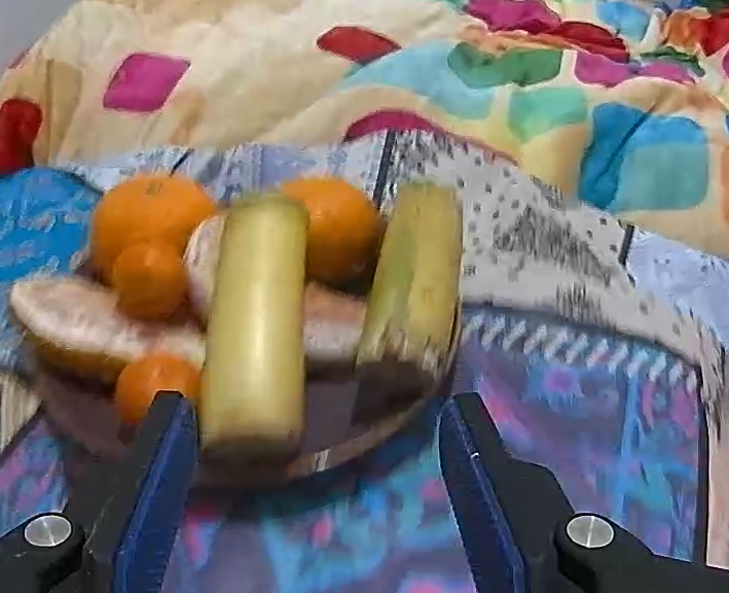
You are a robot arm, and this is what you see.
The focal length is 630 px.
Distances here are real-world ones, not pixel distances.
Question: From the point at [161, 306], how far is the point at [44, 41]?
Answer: Approximately 64.5 cm.

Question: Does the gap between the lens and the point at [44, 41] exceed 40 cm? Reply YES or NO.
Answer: YES

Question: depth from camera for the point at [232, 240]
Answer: Roughly 25.1 cm.

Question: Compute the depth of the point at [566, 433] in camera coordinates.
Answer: Roughly 25.3 cm.

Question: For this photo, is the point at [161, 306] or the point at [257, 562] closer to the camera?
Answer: Should be the point at [257, 562].

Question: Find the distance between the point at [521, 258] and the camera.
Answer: Estimated at 33.5 cm.

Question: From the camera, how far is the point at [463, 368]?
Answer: Somewhere near 28.2 cm.

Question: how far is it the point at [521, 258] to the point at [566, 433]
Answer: approx 11.2 cm

